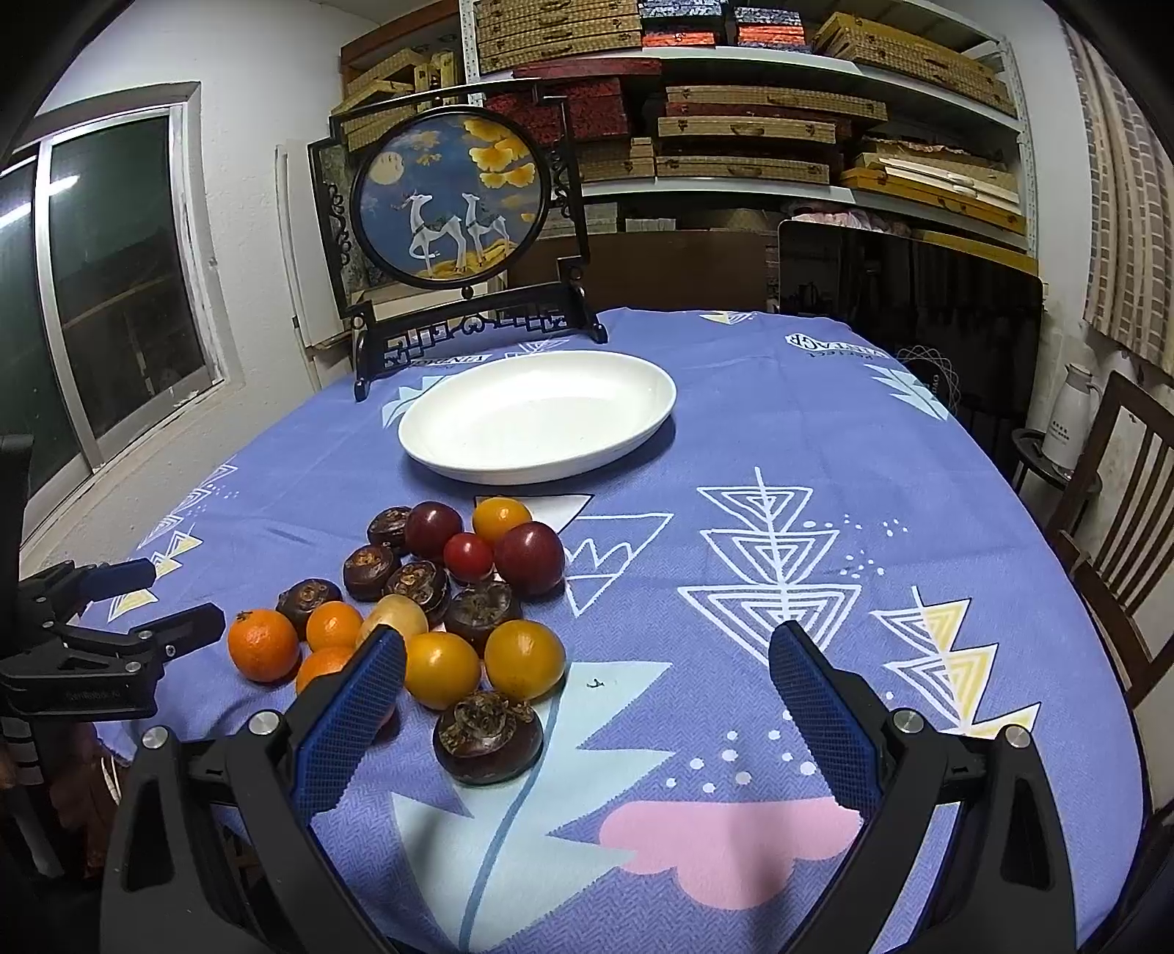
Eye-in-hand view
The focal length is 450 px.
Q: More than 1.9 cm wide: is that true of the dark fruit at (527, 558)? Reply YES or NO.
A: YES.
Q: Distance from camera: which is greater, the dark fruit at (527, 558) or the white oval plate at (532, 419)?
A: I think the white oval plate.
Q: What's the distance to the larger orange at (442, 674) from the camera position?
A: Close to 18 cm.
